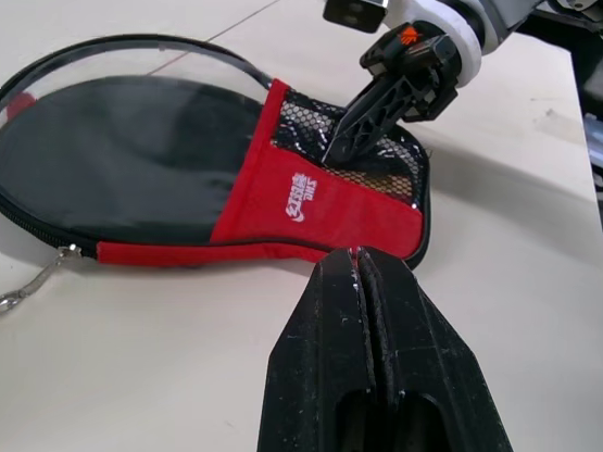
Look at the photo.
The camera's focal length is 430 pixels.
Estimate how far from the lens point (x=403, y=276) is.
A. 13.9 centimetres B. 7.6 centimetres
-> B
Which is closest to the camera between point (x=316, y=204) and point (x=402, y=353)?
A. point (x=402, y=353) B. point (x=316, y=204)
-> A
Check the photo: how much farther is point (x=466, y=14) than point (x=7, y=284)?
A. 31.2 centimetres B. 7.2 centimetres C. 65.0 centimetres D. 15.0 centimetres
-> B
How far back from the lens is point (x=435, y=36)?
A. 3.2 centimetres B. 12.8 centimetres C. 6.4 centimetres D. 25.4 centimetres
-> D
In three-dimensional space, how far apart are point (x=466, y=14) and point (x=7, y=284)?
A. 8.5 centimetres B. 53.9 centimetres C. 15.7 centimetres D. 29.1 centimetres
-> D
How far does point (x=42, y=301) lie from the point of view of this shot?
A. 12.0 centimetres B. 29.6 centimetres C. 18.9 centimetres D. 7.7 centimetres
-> C
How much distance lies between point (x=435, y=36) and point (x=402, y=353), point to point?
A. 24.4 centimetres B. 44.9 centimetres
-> A
